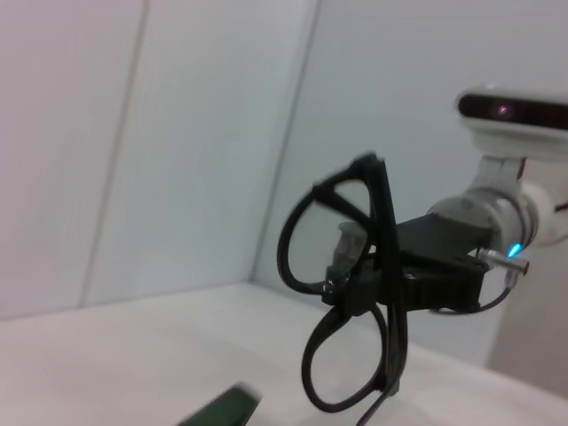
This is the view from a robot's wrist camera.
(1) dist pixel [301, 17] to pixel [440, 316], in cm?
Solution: 51.5 cm.
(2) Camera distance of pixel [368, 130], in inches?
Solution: 34.1 in.
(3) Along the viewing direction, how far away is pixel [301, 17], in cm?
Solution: 87.4 cm.
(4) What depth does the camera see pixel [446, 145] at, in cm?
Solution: 81.3 cm.
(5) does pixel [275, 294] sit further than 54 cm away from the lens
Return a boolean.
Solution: True
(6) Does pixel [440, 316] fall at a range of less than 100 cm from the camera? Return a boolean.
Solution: True
